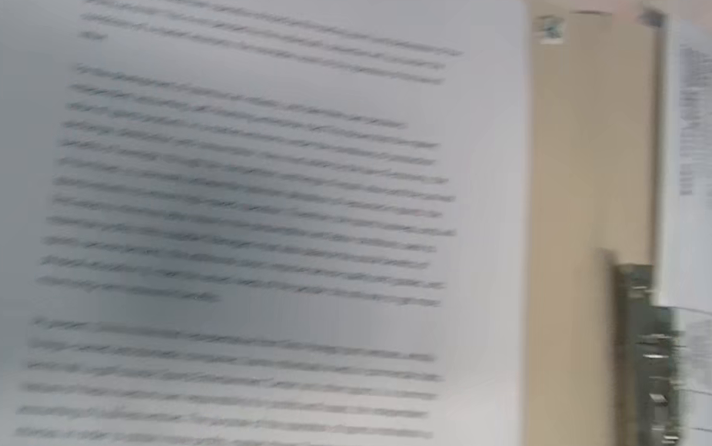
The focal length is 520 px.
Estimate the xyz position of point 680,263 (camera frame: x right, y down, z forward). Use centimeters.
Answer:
(14.1, 1.7, 24.2)

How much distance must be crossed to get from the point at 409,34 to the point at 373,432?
14.5 centimetres

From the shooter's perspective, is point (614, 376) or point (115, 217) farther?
point (614, 376)

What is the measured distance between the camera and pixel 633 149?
24.3 cm

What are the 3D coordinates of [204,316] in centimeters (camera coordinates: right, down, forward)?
(-5.3, 3.0, 17.2)

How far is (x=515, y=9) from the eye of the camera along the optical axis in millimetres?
235

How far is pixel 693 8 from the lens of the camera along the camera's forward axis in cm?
27.1

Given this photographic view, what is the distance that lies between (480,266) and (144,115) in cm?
13.7

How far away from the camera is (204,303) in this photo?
0.173 m

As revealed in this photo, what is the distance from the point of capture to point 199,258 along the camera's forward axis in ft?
0.572

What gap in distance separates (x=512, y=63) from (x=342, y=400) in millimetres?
148

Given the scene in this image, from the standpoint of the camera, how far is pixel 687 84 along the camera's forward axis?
0.261 metres

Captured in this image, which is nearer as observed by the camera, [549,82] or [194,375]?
[194,375]

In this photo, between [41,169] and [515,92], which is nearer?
[41,169]

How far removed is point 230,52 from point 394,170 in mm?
74

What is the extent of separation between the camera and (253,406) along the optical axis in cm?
17.2

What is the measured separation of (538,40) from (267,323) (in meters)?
0.164

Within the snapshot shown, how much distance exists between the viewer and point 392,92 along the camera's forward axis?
207mm

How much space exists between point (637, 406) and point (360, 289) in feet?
0.414

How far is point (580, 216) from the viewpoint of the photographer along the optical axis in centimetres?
22.8

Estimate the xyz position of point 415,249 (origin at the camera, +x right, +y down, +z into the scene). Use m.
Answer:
(0.021, 0.010, 0.200)
